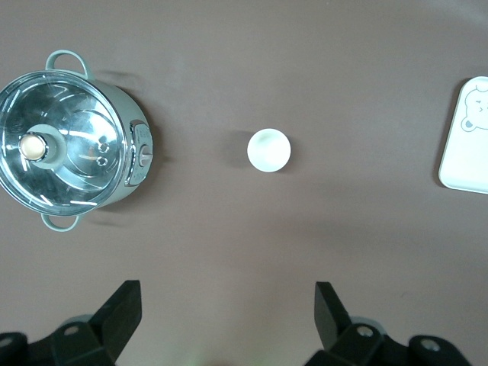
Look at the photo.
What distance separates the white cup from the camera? By my estimate, the white cup is 55.7 centimeters from the camera.
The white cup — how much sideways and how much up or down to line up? Aiming the tool tip at the white cup without moving forward requires 5.2 centimeters right and 9.9 centimeters up.
